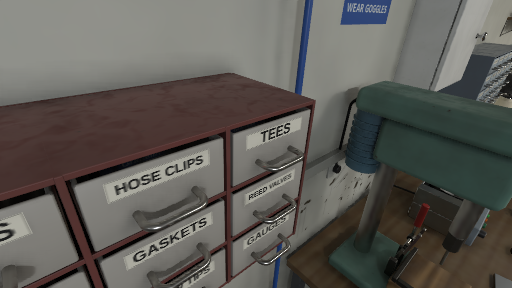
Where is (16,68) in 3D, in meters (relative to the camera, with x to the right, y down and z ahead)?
(-0.272, -0.086, 0.298)

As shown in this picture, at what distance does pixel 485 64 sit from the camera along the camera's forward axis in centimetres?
128.0

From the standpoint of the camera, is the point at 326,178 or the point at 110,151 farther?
the point at 326,178

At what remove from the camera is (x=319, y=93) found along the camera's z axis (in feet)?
2.383

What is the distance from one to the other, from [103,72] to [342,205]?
109.7 centimetres

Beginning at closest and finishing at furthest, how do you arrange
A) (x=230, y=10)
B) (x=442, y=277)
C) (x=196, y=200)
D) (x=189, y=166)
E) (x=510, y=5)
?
(x=189, y=166) < (x=196, y=200) < (x=230, y=10) < (x=442, y=277) < (x=510, y=5)

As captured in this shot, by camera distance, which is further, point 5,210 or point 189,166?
point 189,166

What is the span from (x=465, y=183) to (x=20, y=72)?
842 millimetres

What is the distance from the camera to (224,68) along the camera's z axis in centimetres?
48.6

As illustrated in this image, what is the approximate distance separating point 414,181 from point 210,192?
4.825 ft

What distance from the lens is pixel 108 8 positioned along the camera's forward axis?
334mm

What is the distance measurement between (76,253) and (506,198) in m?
0.778

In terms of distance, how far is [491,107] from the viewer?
0.605 m

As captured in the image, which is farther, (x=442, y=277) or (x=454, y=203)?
(x=454, y=203)

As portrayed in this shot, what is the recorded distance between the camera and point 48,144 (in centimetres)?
22.7

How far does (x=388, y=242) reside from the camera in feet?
3.270

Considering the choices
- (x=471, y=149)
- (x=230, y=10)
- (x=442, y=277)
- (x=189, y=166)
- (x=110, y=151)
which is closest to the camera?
(x=110, y=151)

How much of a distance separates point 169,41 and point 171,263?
31.2 centimetres

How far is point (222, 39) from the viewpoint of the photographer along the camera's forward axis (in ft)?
1.510

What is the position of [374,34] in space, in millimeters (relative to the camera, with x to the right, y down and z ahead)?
(364, -336, 805)

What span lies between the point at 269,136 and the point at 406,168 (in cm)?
54.8

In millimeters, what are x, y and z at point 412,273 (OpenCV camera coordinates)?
(500, 414, 837)

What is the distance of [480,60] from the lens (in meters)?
1.290
